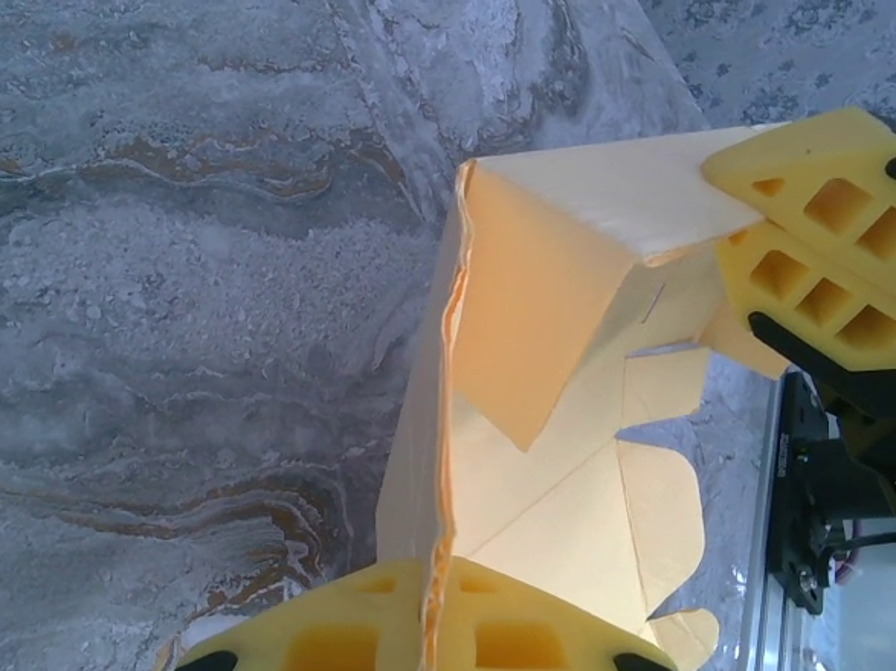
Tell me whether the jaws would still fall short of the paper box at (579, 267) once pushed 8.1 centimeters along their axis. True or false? false
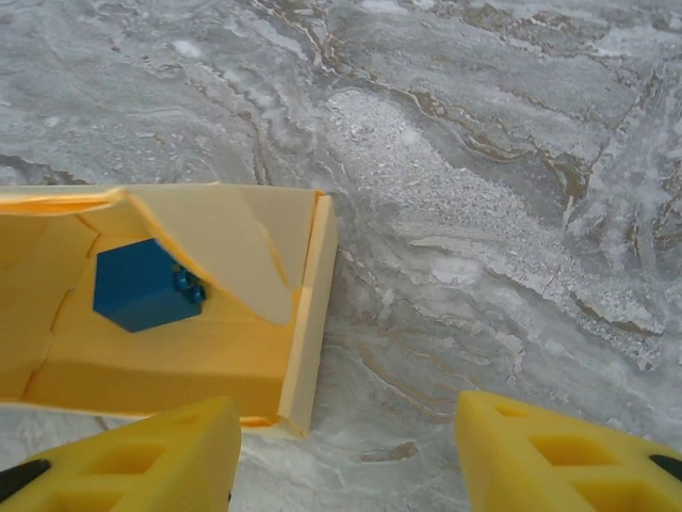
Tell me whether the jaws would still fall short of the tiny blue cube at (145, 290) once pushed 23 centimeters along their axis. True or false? false
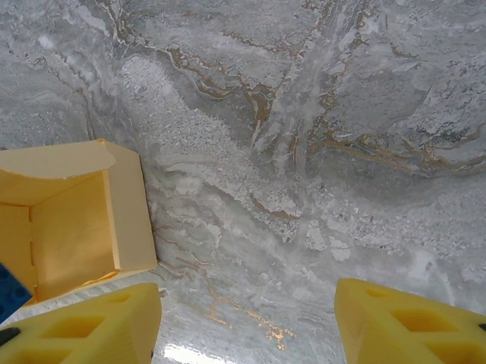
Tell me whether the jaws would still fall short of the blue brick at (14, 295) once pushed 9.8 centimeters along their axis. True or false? false
